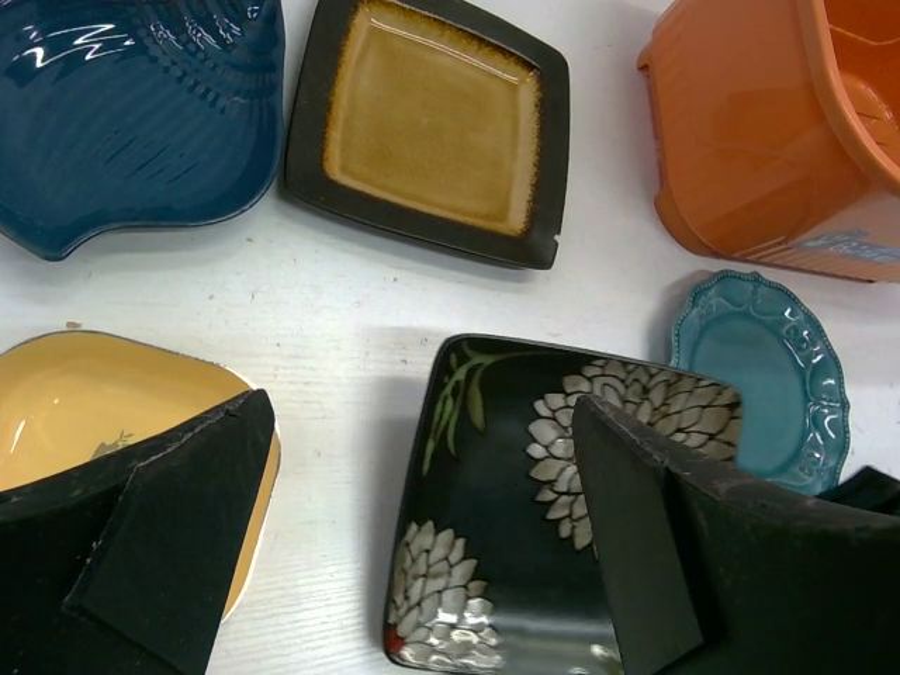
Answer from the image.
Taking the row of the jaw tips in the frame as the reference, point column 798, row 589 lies below it.
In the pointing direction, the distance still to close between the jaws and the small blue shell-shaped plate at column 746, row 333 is 0.23 m.
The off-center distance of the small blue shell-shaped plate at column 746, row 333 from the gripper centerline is 0.27 m to the right.
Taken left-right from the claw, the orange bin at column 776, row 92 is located 0.22 m to the right.
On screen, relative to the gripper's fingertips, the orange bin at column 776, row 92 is higher.
